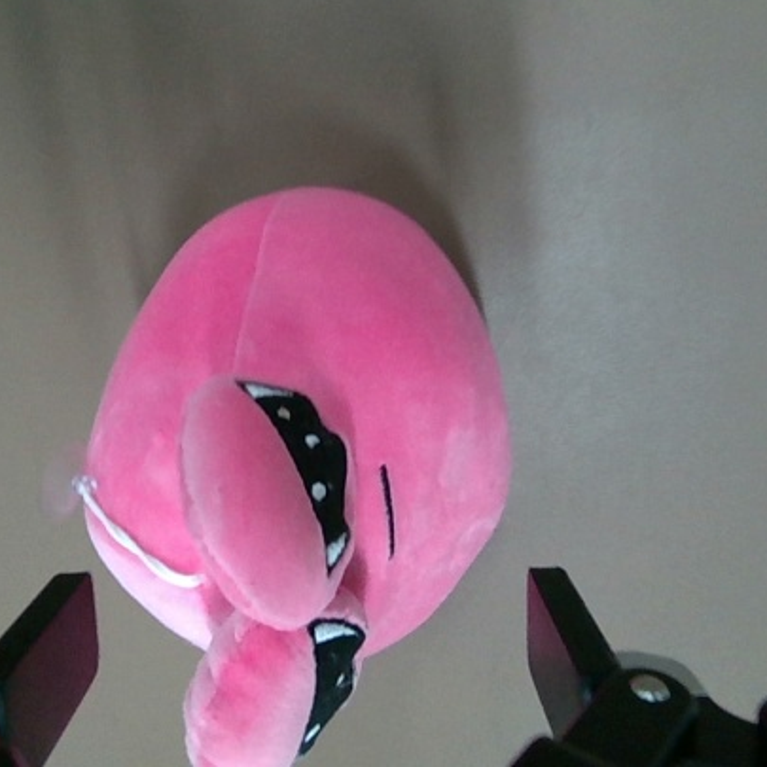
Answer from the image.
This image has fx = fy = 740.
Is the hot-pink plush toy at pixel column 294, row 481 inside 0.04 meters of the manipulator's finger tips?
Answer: Yes
